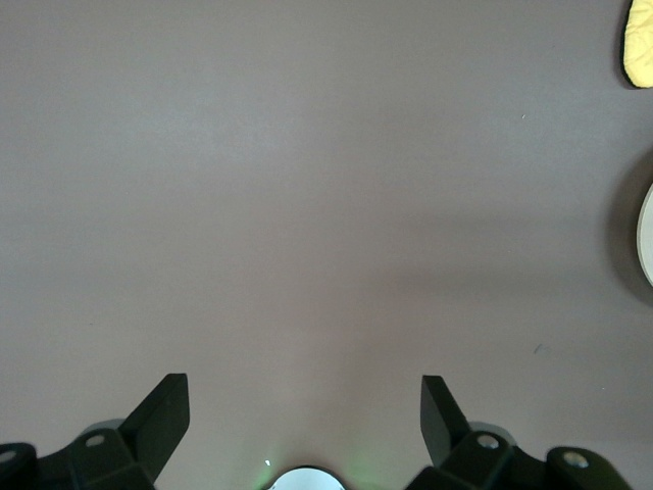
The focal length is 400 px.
The estimated distance from the surface at (611, 381) to the surface at (388, 248) is 17.6 inches.
The distance from the camera to the surface at (105, 286) is 26.0 inches.
The surface at (521, 80) lies at roughly 22.7 inches from the camera.
In camera coordinates, the surface at (388, 248) has a depth of 24.8 inches.
